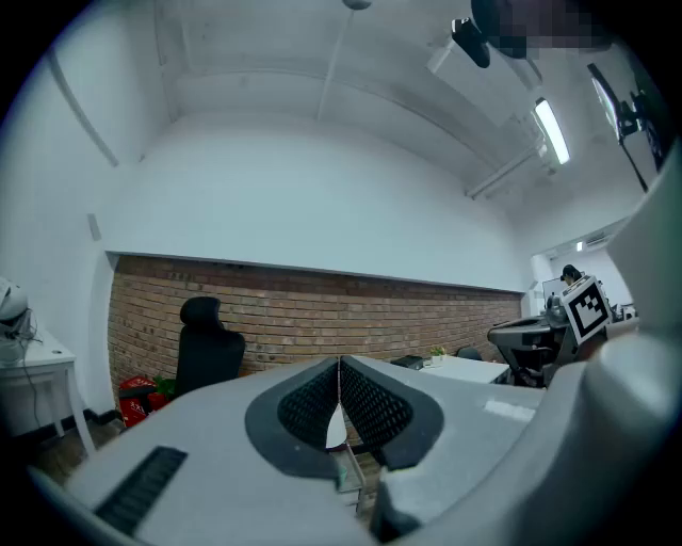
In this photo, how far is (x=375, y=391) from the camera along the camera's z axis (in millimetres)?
67

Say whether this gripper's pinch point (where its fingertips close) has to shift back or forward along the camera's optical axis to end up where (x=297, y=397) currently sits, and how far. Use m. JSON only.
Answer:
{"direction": "back", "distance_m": 0.047}

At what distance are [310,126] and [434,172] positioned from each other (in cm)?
157.5

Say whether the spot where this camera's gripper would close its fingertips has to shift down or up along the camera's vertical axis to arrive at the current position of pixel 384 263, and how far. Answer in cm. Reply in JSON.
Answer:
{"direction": "up", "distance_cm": 13.5}

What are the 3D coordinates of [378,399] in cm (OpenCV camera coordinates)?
(1.8, 5.9, 6.4)

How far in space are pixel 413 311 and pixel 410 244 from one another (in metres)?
0.571

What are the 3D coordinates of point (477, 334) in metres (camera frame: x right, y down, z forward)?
(1.608, 0.690, 1.485)

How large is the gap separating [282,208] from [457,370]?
164.5 cm

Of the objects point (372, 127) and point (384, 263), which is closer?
point (384, 263)

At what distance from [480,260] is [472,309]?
58.1 centimetres

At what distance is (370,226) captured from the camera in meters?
1.189

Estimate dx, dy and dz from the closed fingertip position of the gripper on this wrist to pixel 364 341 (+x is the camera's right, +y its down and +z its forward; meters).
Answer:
(0.177, 0.435, 1.016)

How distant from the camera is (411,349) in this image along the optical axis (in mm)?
1214

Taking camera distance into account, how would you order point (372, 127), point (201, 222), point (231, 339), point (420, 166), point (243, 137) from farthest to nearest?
point (420, 166)
point (372, 127)
point (243, 137)
point (201, 222)
point (231, 339)

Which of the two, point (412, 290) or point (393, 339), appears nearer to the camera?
point (393, 339)

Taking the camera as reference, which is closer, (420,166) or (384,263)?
(384,263)

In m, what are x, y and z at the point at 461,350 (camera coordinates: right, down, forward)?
(1.221, 0.752, 1.306)

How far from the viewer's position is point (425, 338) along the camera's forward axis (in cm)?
127.2

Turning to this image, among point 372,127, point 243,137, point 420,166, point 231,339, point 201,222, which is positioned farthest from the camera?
point 420,166

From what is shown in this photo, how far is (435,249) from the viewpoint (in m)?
1.342

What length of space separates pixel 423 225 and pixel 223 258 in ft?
5.288

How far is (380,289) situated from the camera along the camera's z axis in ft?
4.129

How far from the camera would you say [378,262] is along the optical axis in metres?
1.138

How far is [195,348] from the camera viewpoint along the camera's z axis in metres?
0.732

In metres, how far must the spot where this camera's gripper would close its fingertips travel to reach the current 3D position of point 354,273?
0.986

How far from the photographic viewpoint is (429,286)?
1.409 meters

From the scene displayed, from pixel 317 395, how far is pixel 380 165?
1819mm
